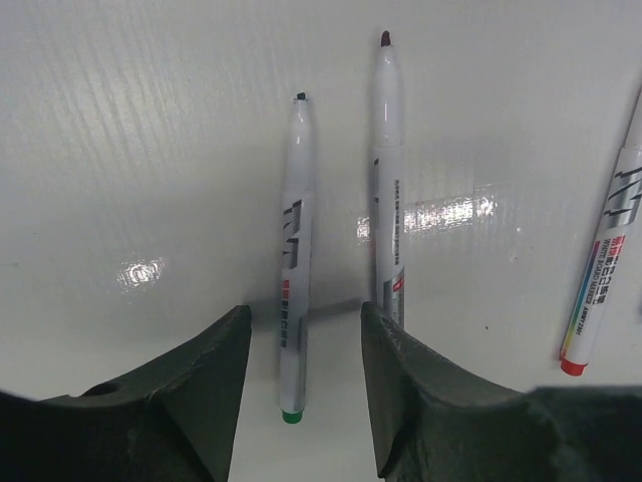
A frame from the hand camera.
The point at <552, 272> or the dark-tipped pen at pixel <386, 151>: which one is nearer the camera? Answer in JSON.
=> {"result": "dark-tipped pen at pixel <386, 151>"}
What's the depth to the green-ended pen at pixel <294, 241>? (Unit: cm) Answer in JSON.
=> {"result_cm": 13}
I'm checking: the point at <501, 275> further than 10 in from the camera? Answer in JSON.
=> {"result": false}
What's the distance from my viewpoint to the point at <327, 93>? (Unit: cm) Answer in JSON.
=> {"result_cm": 12}
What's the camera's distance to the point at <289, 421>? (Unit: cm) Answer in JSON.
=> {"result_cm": 17}
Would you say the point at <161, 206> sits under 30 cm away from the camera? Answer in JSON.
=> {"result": true}
